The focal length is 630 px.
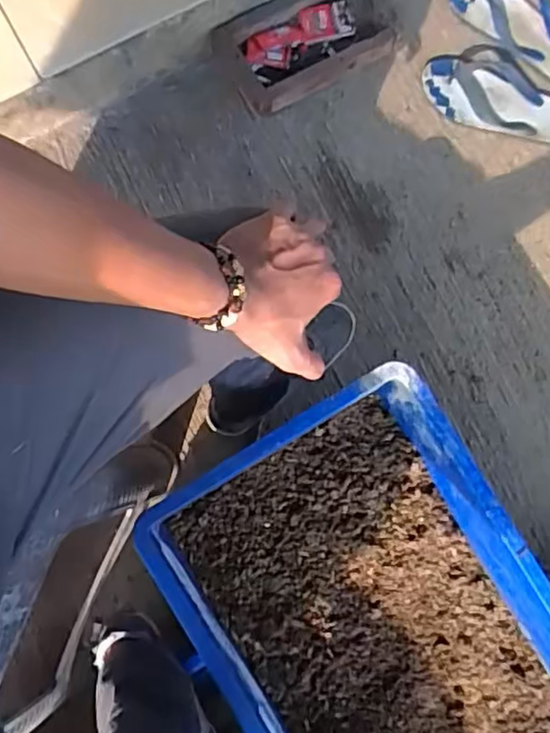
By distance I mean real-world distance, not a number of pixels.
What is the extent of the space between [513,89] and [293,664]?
0.96m

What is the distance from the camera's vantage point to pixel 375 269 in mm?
1015

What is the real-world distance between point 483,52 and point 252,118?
418 mm

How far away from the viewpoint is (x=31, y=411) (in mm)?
389

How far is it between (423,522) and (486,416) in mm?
306

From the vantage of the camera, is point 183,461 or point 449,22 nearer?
point 183,461

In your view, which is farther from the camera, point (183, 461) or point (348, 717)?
point (183, 461)

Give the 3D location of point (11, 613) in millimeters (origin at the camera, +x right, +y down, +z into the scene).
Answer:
(-207, 193, 480)

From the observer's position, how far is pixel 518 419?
99.3 cm

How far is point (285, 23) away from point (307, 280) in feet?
2.49

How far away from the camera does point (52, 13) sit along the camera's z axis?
3.062 ft

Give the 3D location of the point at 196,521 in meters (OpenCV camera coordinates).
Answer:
(-0.092, 0.179, 0.717)

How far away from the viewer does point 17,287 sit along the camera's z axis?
316mm

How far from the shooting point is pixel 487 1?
1099 millimetres

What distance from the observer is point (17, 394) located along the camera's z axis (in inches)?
15.03

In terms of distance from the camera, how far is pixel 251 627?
0.72 meters

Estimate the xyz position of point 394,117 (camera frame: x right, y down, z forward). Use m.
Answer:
(0.196, -0.416, 1.063)

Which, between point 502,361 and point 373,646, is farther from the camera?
point 502,361

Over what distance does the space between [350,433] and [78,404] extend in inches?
16.19

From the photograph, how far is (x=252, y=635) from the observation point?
0.71m

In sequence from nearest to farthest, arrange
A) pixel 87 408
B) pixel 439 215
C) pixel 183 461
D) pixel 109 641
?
pixel 87 408 < pixel 109 641 < pixel 183 461 < pixel 439 215

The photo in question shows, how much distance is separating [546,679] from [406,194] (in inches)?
28.31

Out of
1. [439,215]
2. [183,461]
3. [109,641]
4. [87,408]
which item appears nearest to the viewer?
[87,408]
